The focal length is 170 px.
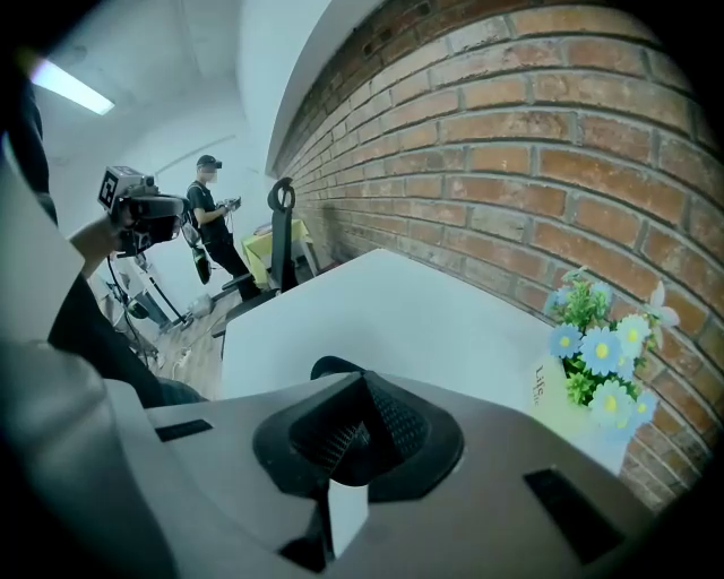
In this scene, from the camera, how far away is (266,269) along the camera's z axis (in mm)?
1547

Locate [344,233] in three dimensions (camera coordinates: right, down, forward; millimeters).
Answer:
(-108, -310, 910)

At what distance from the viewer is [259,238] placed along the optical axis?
1441 millimetres

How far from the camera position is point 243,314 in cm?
47.1

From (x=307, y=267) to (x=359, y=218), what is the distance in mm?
1879

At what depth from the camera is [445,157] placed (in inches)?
11.07

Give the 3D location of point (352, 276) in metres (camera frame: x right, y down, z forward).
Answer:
(-0.036, -0.041, 0.525)

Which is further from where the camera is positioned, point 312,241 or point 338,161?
point 312,241

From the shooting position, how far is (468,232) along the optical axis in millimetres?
328

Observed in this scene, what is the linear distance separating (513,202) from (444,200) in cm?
15.1

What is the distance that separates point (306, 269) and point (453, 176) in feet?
7.587

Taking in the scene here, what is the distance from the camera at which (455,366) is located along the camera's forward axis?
24.2 centimetres

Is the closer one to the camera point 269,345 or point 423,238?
point 269,345

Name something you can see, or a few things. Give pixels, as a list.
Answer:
- person (216, 221)
- flower pot (600, 360)

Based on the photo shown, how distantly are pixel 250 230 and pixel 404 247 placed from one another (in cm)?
256.2

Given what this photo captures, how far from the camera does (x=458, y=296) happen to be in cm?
36.3

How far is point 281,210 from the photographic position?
756 millimetres

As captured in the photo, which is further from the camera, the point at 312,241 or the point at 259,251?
the point at 312,241
